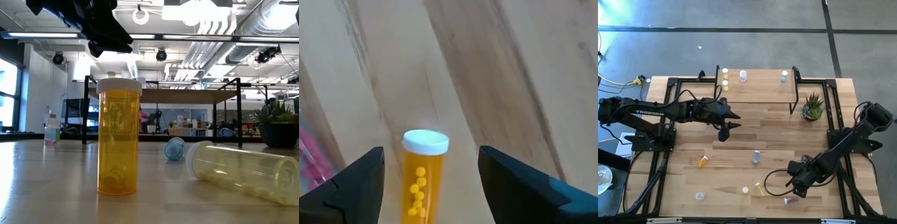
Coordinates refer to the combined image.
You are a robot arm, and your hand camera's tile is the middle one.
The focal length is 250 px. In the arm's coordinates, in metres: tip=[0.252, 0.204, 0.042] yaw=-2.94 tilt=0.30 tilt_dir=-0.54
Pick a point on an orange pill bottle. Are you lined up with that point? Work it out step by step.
Orange pill bottle: pixel (421, 181)
Going straight down, the gripper lands at: (445, 132)
Offset right in the image ≈ -0.012 m
Offset up in the image ≈ -0.028 m
Image right, in the arm's axes = (cos(yaw), sin(yaw)) = (cos(-2.94), sin(-2.94)) = (-0.980, -0.200)
Image up, in the arm's axes = (-sin(yaw), cos(yaw)) = (0.200, -0.980)
Move = offset right * image right + offset up * image up = -0.012 * (-0.980, -0.200) + (-0.028) * (0.200, -0.980) = (0.006, 0.030) m
Target = tip + move = (0.252, 0.204) + (0.006, 0.030) = (0.258, 0.234) m
Distance to move = sqrt(0.006^2 + 0.030^2) = 0.031 m
Lined up (within 0.02 m)? 0.031 >= 0.02, so no
